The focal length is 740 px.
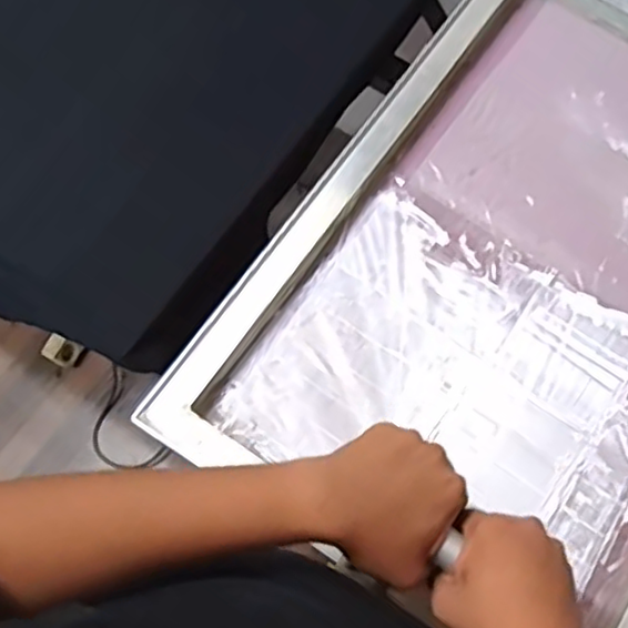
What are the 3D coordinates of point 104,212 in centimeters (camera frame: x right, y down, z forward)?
(-19.6, -9.4, 74.1)

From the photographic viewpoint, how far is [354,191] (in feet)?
2.336

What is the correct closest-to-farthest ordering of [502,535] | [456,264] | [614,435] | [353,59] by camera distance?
[502,535]
[614,435]
[456,264]
[353,59]

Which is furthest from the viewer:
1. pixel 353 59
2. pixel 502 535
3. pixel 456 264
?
pixel 353 59

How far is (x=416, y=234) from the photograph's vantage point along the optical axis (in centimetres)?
71.7

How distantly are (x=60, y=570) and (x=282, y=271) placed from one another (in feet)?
1.129

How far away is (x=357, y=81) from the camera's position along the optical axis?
0.841 meters

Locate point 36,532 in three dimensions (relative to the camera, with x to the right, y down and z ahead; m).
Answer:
(-0.151, 0.121, 0.414)

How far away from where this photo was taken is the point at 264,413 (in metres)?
0.658

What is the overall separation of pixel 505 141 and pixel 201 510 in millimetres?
505

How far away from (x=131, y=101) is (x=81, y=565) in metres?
0.520

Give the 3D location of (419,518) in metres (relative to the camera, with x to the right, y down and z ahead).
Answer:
(0.071, 0.136, 0.475)

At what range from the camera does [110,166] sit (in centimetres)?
76.4

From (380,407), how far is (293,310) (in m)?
0.121

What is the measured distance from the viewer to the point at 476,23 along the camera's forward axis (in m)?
0.781

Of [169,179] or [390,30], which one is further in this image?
[390,30]

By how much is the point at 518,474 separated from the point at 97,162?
506mm

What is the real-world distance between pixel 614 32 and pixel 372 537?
620mm

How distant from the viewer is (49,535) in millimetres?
414

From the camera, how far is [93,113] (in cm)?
78.9

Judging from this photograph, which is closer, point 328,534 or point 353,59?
point 328,534

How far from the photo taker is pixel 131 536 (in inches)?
16.62

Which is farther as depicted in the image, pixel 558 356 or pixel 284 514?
pixel 558 356
